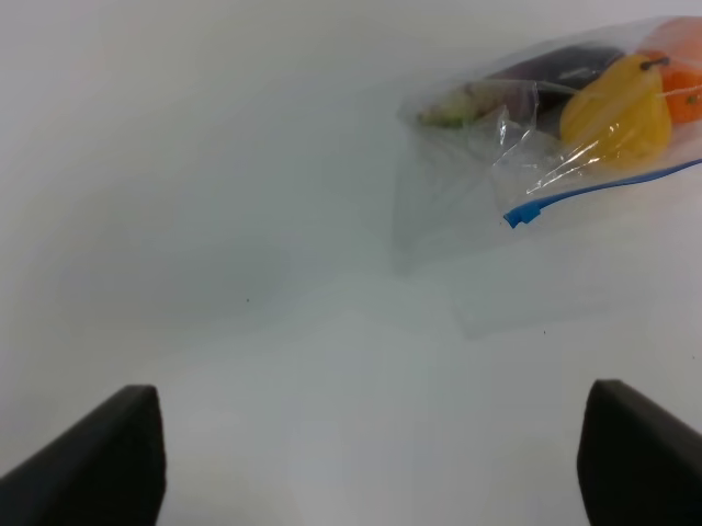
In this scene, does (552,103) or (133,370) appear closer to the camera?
(133,370)

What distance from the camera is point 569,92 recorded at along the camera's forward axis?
0.48 metres

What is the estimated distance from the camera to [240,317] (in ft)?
1.21

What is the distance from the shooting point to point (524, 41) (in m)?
0.54

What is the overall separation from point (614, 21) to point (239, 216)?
0.38 meters

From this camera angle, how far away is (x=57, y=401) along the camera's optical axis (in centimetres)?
33.5

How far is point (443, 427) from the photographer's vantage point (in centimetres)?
33.4

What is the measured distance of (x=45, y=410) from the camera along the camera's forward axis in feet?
1.09

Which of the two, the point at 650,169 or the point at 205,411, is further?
the point at 650,169

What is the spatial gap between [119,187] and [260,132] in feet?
0.34

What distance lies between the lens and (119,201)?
41.9cm

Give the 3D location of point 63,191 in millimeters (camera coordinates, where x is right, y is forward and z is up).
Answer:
(-180, 422, 43)

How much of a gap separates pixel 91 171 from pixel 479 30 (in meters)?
0.33

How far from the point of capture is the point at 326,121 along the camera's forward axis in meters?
0.47

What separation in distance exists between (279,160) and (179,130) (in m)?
0.07

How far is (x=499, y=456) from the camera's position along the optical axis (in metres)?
0.33

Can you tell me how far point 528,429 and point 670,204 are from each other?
0.20 metres

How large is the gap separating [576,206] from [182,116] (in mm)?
274

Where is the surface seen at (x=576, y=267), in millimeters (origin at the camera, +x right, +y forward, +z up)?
(136, 401, -5)

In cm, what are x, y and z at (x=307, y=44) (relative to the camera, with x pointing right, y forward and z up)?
(-3.3, 53.1, 17.0)
